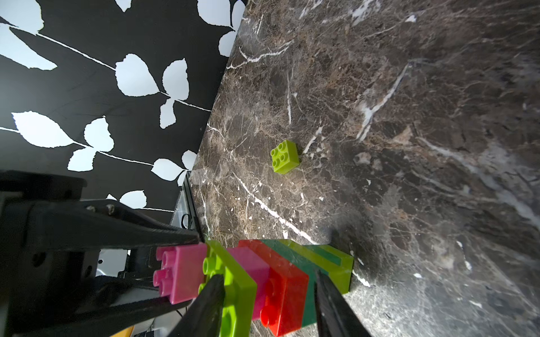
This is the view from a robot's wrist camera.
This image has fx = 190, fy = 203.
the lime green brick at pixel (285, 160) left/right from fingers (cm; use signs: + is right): +2.1
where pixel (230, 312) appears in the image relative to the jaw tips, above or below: below
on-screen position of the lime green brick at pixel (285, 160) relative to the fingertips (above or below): above
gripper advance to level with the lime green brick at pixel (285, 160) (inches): 6.4
